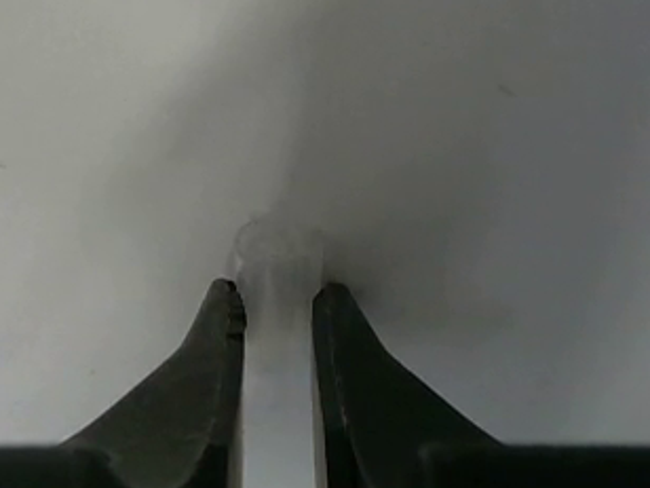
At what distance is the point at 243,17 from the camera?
0.117 metres

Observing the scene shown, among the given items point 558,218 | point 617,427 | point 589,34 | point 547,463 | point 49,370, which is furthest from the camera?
point 49,370

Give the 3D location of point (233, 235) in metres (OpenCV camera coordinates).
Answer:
(-0.016, -0.002, 0.148)

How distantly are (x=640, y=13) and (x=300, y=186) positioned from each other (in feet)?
0.191

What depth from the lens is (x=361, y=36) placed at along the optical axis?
0.115m

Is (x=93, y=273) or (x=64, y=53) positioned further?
(x=93, y=273)

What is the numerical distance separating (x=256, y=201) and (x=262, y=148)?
0.011 metres

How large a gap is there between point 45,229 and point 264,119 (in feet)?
0.190

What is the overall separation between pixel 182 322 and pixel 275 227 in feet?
0.121

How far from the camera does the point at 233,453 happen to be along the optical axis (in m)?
0.094

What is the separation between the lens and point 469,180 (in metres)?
0.126

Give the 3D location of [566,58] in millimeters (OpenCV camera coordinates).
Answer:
(32, -25, 109)

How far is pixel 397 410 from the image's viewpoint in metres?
0.089

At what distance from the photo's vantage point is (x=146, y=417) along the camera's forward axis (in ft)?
0.286

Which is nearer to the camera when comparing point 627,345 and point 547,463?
point 547,463

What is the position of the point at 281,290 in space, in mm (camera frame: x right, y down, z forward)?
(-8, 8, 151)

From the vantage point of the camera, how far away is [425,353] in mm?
155

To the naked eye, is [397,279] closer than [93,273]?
Yes

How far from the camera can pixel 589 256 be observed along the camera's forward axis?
130 millimetres

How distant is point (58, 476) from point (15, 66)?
0.364 feet

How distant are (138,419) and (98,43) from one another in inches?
2.61

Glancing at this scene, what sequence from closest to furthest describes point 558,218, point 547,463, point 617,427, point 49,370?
1. point 547,463
2. point 558,218
3. point 617,427
4. point 49,370

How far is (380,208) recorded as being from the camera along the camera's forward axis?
0.442 ft
